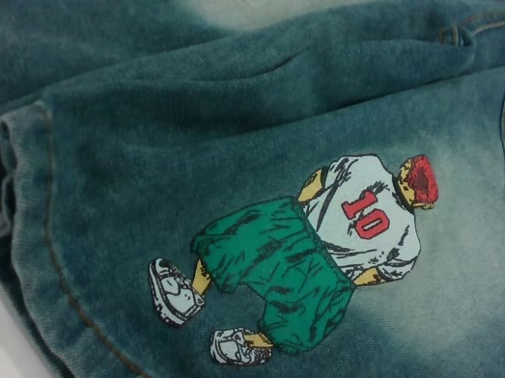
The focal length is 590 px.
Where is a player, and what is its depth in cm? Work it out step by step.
Location: (302, 251)
Edge pixels: (275, 199), (337, 324)
Span in the image = √((337 - 275)² + (324 - 199)²) = 140 px
Actual span ≈ 5.5 cm
Depth = focal length × actual span / span in the image = 590 × 5.5 / 140 = 23.2 cm
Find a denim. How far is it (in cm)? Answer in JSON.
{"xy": [122, 132], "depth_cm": 19.7}
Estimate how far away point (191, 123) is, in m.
0.21
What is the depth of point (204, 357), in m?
0.20
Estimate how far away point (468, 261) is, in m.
0.28
